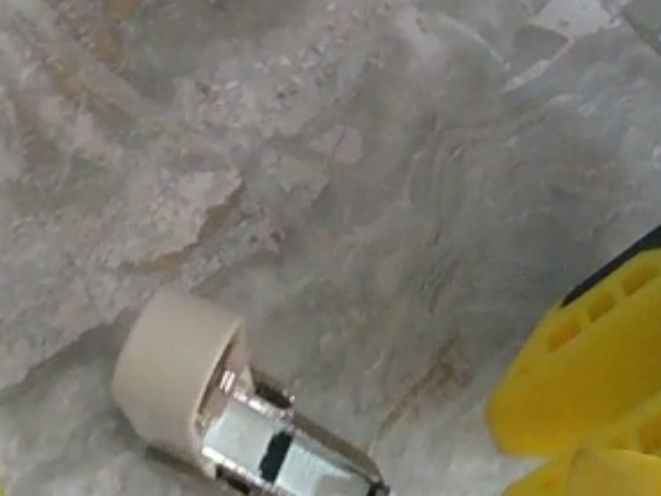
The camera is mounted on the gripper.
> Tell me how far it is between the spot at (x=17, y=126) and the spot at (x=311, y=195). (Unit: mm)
80
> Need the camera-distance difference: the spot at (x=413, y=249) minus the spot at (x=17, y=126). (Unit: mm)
55
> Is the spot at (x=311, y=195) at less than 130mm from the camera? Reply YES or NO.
NO
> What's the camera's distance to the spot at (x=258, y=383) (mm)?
209
